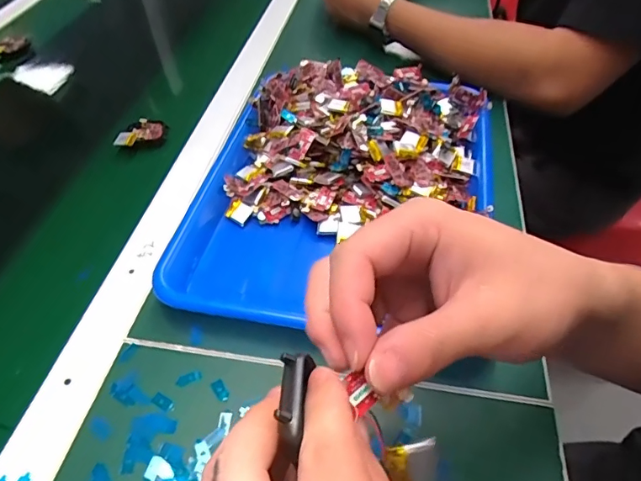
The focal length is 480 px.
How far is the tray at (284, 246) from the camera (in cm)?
44.0
